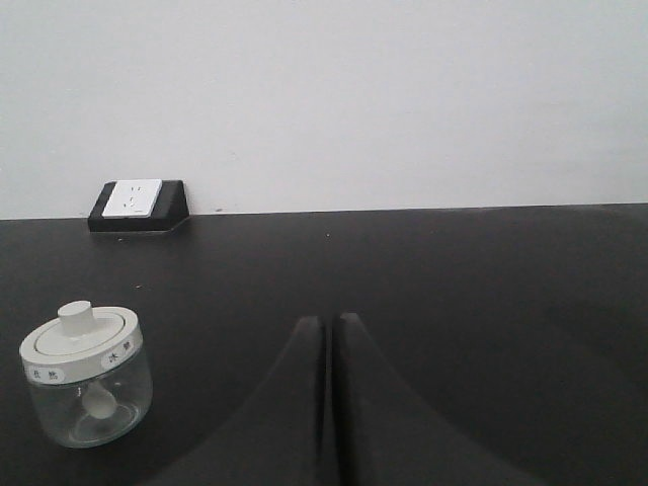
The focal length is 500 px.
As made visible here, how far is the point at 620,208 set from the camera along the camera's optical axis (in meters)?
0.803

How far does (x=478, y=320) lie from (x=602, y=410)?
0.485 feet

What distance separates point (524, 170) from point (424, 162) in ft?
0.533

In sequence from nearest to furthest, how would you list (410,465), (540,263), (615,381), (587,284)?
1. (410,465)
2. (615,381)
3. (587,284)
4. (540,263)

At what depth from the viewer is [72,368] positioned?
1.118 feet

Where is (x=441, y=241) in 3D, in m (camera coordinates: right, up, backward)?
(0.170, -0.022, -0.716)

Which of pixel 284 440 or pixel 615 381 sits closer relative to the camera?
pixel 284 440

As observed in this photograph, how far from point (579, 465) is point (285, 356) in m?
0.315

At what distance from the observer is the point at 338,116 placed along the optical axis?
2.745 feet

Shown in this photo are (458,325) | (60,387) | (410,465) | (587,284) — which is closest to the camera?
(410,465)

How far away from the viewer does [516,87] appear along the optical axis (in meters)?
0.785

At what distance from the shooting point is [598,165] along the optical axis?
0.812 metres

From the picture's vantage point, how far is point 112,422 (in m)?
0.365

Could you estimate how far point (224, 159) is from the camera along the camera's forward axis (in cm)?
89.2

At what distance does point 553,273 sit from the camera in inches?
23.54

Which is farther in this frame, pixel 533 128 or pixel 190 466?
pixel 533 128

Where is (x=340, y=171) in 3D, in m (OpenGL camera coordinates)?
(0.031, 0.095, -0.869)

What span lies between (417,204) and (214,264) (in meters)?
0.372

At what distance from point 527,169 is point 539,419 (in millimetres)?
544

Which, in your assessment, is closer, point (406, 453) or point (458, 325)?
point (406, 453)

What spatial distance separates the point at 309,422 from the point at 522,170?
0.833m

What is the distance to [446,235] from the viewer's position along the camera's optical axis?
0.735 metres

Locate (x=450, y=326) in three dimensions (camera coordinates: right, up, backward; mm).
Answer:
(126, -100, -500)
